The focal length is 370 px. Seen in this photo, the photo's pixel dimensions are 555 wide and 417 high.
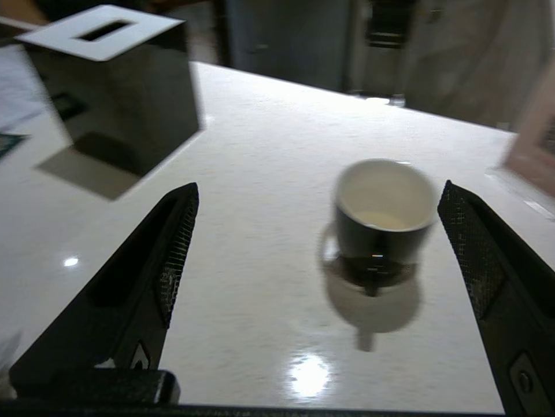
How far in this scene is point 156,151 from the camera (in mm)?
486

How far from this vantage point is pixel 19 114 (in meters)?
0.599

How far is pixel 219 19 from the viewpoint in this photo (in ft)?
4.622

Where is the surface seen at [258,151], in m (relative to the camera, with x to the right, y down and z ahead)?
(-0.029, -0.081, 0.525)

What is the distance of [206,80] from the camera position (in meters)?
0.662

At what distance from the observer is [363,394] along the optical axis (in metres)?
0.297

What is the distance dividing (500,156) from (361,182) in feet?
0.944

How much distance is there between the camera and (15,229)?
43.2 centimetres

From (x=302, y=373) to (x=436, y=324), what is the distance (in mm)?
132

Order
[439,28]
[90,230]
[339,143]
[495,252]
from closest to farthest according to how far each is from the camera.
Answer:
[495,252], [90,230], [339,143], [439,28]

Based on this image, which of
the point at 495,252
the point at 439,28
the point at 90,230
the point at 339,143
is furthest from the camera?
the point at 439,28

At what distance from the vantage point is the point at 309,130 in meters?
0.559

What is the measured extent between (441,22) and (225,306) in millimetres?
1368

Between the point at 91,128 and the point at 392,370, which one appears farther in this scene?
the point at 91,128

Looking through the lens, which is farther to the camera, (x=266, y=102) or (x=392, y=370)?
(x=266, y=102)

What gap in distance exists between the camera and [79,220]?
44.1 centimetres

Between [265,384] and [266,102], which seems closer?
[265,384]

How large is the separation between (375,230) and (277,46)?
1.513 meters

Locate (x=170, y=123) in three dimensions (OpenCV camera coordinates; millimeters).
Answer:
(-141, -111, 486)

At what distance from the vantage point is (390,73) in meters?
1.277

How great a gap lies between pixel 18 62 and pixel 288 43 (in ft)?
3.629

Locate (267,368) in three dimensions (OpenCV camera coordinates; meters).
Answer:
(-0.009, 0.137, 0.317)

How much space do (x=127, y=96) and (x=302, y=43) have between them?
1.311 meters
